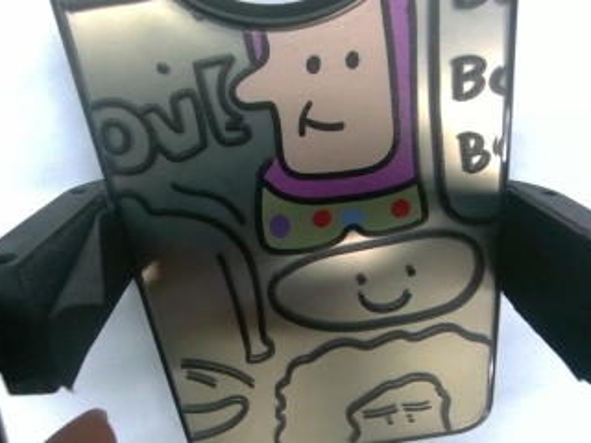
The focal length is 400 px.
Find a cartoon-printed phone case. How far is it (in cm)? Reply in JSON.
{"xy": [298, 120], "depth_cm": 7.1}
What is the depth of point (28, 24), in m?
0.10
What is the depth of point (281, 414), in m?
0.09
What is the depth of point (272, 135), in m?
0.07
